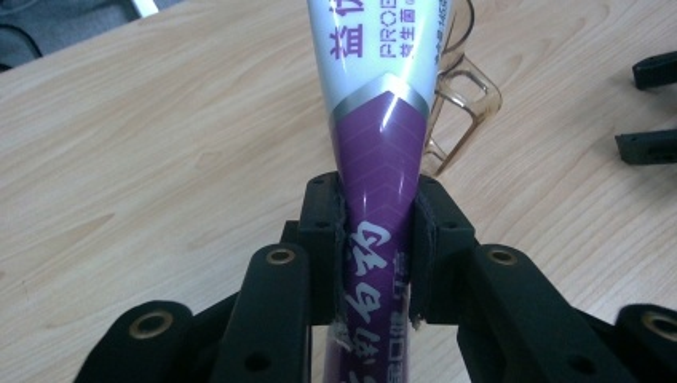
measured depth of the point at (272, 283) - 6.5 centimetres.
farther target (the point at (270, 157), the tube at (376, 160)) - The point at (270, 157).
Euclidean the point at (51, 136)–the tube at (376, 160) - 30.5 centimetres.
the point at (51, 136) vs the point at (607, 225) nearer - The point at (607, 225).
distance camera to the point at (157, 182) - 25.0 centimetres.
